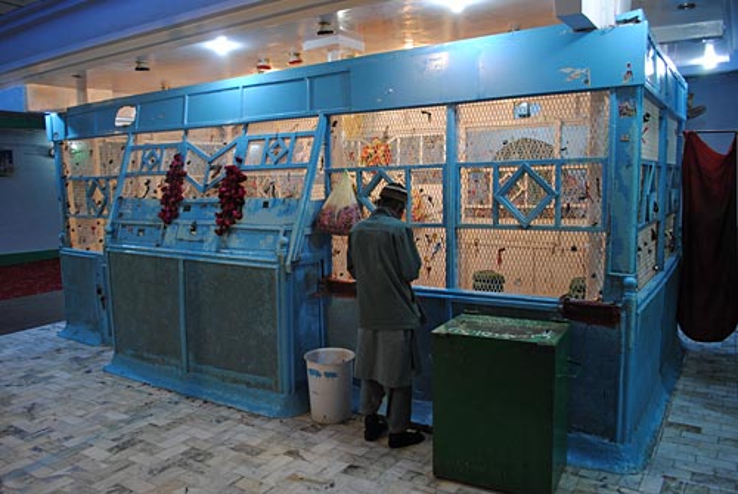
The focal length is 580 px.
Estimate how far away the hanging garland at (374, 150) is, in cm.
477.0
